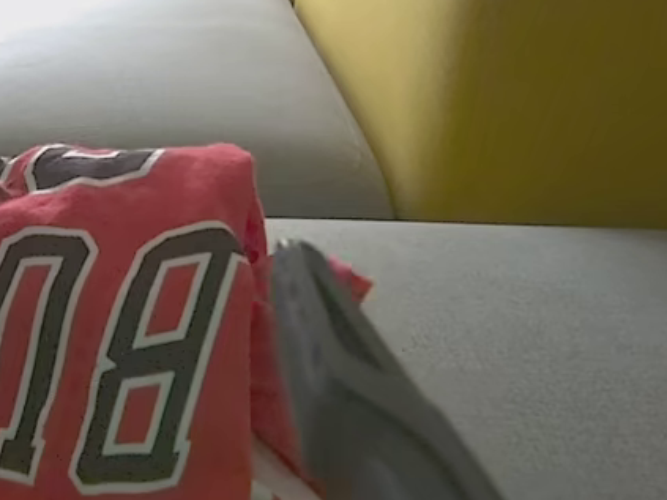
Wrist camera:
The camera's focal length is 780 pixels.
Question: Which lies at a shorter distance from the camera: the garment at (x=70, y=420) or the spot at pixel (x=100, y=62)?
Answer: The garment at (x=70, y=420)

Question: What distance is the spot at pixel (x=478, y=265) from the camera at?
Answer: About 47.8 cm

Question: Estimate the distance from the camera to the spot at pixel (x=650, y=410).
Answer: About 37.0 cm

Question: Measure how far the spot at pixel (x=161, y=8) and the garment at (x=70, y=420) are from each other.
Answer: About 102.2 cm

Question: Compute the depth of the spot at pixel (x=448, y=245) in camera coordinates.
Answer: About 50.7 cm

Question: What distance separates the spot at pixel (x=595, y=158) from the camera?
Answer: About 63.7 cm

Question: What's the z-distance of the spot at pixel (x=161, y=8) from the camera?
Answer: About 110.0 cm

